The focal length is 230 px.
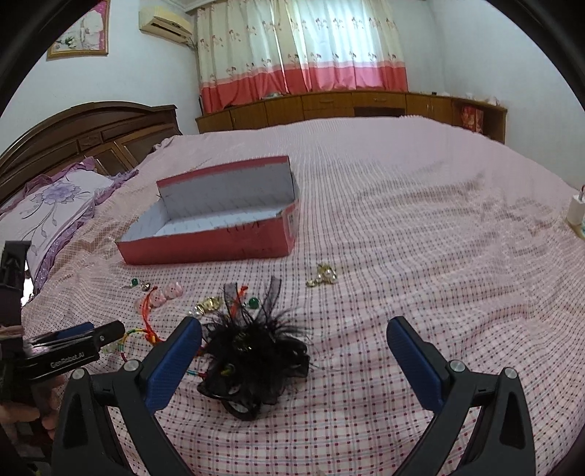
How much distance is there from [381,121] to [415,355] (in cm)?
127.1

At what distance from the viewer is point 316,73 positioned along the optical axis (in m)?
1.881

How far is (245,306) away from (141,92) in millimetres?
1910

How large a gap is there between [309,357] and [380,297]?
0.081m

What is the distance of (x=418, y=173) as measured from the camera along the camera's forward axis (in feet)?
1.262

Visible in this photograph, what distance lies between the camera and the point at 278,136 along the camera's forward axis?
906 millimetres

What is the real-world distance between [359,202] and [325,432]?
0.301 meters

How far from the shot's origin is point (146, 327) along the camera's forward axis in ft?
0.608

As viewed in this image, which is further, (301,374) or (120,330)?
(120,330)

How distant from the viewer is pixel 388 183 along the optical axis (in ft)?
1.175

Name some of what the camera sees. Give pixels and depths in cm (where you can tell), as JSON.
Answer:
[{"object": "black feather hair clip", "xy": [252, 352], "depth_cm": 12.1}, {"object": "pearl earring", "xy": [324, 276], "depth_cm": 21.9}, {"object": "white charger", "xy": [576, 211]}, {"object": "pillow", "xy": [55, 205]}, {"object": "open red box", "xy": [219, 234], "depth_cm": 24.5}]

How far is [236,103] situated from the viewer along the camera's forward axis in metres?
1.991

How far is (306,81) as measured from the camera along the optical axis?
76.07 inches

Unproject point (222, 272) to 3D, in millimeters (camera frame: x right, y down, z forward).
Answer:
(-79, 20, 242)

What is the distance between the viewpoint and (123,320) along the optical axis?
0.646 feet

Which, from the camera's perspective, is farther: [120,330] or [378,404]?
[120,330]

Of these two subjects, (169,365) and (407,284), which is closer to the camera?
(169,365)

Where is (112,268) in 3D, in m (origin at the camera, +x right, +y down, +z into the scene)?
(-0.302, 0.024, 0.283)
